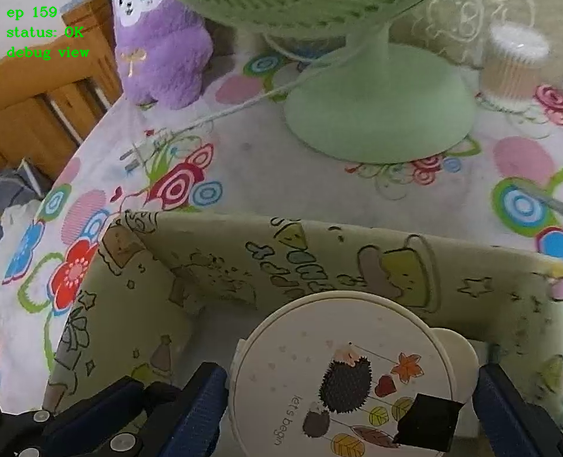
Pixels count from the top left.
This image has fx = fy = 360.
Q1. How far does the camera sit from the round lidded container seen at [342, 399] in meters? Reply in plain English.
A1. About 0.100 meters from the camera.

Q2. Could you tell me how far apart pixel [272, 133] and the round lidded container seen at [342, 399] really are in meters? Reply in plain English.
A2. My estimate is 0.257 meters.

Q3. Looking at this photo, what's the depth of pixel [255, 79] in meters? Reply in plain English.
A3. I'd estimate 0.378 meters.

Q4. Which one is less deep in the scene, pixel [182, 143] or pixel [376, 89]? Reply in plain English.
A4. It's pixel [376, 89].

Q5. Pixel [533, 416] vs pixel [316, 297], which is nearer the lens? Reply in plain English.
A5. I'd say pixel [533, 416].

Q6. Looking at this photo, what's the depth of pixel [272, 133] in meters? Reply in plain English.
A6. Estimated at 0.316 meters.

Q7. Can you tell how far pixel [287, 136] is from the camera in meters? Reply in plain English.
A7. Around 0.309 meters.

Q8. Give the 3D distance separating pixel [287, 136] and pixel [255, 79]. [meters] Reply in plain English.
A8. Straight line: 0.117 meters.

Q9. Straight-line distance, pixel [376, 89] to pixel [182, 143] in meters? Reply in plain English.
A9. About 0.186 meters, straight-line.

